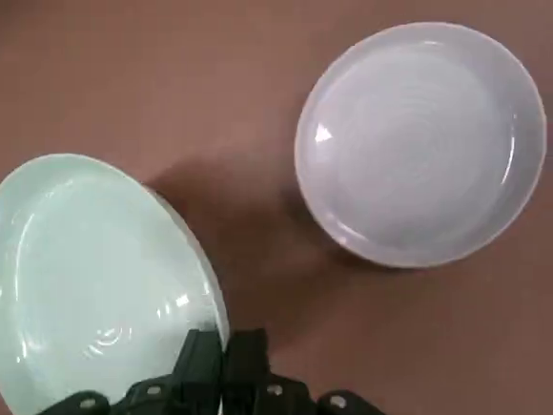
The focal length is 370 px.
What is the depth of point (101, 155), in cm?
33.4
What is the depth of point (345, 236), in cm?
30.7
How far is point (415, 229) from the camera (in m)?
0.31
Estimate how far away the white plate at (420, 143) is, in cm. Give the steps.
Real size ≈ 18.5 cm
Edge pixels: (420, 24), (420, 265)
Size in pixels = 265 - 24 = 241 px
Depth = focal length * real size / size in pixels = 370 * 18.5 / 241 = 28.4 cm
